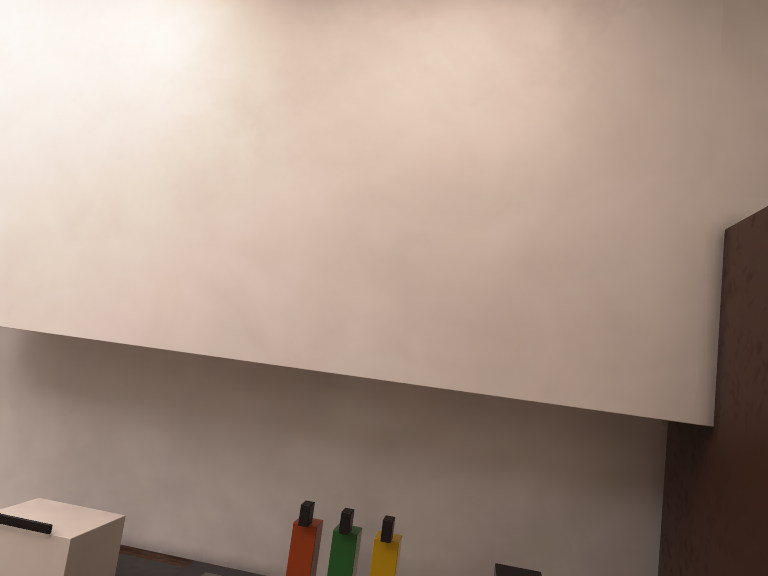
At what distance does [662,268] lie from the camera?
44.65 inches

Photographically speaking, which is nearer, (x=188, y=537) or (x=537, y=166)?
(x=537, y=166)

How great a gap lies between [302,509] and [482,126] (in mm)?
987

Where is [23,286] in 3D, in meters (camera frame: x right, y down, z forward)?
(-0.905, -0.004, 1.377)

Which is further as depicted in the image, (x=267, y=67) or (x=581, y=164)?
(x=267, y=67)

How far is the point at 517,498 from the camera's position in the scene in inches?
57.60

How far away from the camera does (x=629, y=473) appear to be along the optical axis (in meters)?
1.43

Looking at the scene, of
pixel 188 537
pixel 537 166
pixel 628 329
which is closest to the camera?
pixel 628 329

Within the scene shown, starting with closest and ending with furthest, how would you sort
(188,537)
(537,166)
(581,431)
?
(537,166) → (581,431) → (188,537)

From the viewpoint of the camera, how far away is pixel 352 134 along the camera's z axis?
1.29 m

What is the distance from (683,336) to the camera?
1109 mm

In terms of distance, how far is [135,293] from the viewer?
4.342ft

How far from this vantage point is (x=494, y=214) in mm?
1208

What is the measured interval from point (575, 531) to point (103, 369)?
1455 millimetres

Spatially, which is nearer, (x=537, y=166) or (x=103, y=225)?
(x=537, y=166)

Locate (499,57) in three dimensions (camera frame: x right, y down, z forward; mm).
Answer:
(265, -528, 1257)

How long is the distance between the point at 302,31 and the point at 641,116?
81.8 cm

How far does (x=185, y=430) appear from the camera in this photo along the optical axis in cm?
164.2

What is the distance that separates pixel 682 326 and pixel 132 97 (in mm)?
1402

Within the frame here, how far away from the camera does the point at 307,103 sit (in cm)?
132.0

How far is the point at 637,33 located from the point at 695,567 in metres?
1.13

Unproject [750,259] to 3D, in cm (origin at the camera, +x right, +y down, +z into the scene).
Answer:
(66.9, -5.2, 100.0)

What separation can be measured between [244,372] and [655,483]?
1166 mm
